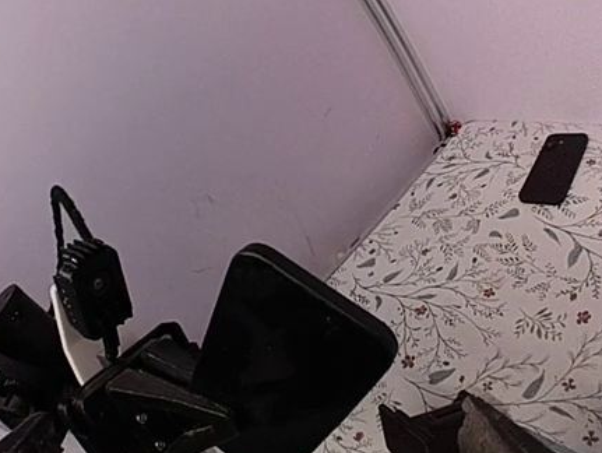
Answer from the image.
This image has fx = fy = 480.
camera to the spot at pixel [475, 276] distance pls Roughly 22.7 inches
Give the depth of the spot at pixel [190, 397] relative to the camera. Roughly 9.1 inches
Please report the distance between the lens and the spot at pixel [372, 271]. Roughly 27.5 inches
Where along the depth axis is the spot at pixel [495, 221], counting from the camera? Roughly 24.5 inches
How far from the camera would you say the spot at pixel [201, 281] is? Roughly 28.5 inches
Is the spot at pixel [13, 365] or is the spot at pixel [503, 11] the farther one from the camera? The spot at pixel [503, 11]
